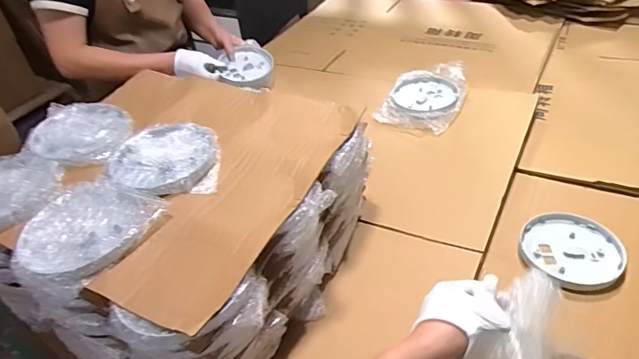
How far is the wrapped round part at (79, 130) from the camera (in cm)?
65.3
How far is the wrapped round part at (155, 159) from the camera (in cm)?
59.4
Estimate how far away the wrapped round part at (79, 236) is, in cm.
50.9
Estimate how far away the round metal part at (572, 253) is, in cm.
67.1
